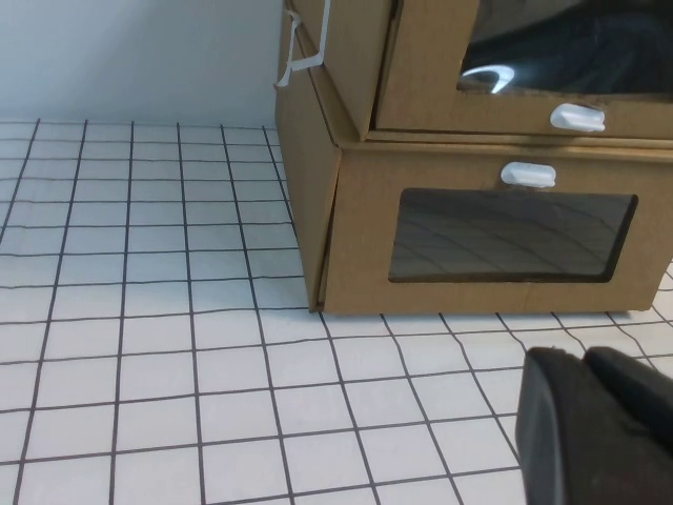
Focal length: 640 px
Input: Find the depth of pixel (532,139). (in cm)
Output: 43.8
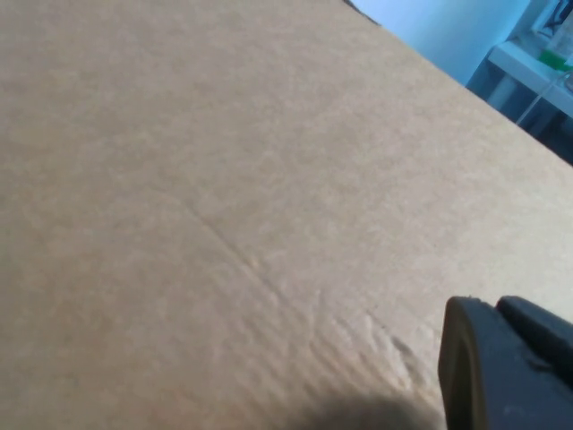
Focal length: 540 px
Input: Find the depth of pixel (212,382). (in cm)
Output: 10.5
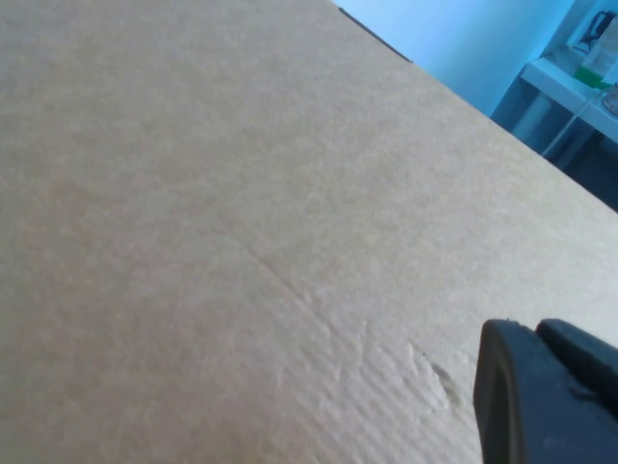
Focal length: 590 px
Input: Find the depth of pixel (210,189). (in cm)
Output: 16.8
